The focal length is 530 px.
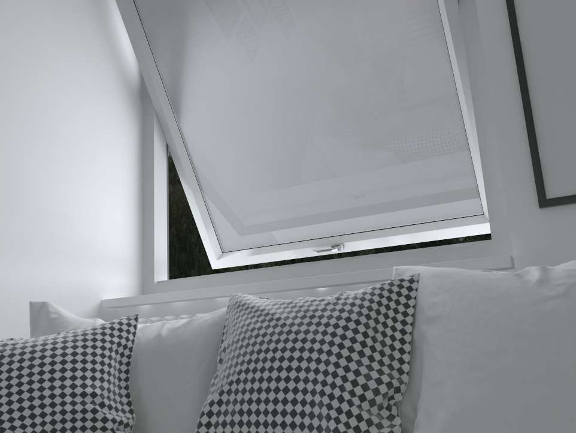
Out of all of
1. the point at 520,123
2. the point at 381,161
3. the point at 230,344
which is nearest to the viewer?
the point at 230,344

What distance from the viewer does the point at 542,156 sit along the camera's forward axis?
1373 millimetres

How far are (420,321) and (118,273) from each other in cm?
136

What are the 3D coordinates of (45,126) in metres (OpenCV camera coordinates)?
(-0.86, -0.32, 1.88)

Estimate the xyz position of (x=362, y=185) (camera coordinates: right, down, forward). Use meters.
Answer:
(0.29, -0.12, 2.08)

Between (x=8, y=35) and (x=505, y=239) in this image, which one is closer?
(x=505, y=239)

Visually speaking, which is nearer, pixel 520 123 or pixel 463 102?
pixel 520 123

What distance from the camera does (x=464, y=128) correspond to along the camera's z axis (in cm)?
185

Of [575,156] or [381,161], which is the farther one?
[381,161]

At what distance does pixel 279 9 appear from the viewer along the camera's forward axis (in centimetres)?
196

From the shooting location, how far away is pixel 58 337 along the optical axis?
1248 mm

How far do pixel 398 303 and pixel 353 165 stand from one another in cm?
102

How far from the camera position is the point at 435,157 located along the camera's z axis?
6.33 feet

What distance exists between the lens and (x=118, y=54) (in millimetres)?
2256

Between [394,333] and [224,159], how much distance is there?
1388 millimetres

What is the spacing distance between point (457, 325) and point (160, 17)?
178 cm

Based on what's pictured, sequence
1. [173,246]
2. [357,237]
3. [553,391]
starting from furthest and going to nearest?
[173,246]
[357,237]
[553,391]

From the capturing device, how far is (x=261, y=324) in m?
1.18

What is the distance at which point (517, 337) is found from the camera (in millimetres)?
881

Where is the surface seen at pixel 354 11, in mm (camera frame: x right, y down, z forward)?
(234, -717, 1863)

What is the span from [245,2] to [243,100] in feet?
1.21

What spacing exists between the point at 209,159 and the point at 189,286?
589mm

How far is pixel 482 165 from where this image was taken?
1.59 m
